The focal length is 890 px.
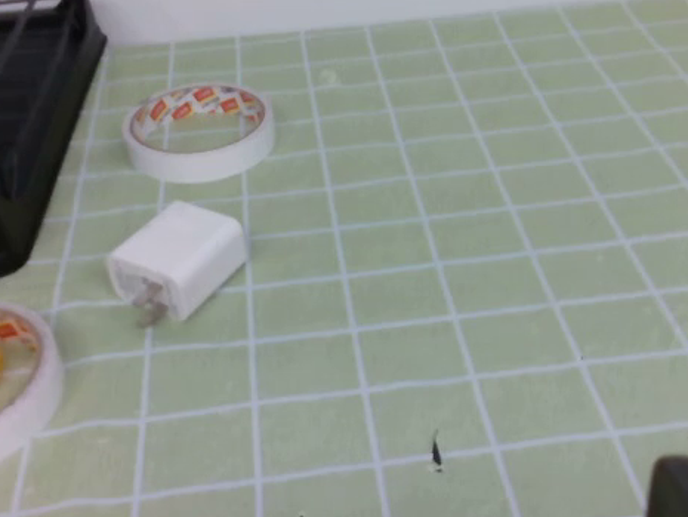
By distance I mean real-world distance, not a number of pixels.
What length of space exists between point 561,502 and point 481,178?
0.683 feet

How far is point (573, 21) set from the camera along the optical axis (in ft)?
2.054

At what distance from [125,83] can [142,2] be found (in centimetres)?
7.3

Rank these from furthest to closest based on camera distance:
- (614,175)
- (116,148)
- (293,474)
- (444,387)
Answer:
(116,148)
(614,175)
(444,387)
(293,474)

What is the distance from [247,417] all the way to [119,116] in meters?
0.267

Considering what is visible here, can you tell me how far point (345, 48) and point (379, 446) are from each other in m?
0.346

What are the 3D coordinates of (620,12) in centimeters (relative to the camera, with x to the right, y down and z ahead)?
(19.3, -17.1, 63.3)

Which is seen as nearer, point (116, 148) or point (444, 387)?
point (444, 387)

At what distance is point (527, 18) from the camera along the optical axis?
0.634 meters

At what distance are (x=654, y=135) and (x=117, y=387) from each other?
0.321 meters

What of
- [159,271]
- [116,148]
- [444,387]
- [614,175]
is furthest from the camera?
[116,148]

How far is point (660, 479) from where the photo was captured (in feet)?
0.366

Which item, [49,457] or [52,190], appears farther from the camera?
[52,190]

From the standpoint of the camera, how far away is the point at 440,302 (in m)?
0.404

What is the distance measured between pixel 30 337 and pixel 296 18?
1.107 feet

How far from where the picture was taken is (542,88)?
0.555 m

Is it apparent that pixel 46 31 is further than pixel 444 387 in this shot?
Yes

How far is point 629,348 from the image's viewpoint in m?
0.375

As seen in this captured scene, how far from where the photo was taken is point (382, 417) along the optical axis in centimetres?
35.4

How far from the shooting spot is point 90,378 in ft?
1.247

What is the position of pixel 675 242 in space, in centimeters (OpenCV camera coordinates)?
(15.8, -0.8, 42.8)

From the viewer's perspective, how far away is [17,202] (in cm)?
44.7

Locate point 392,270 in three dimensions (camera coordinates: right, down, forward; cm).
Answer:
(2.3, 0.6, 42.5)
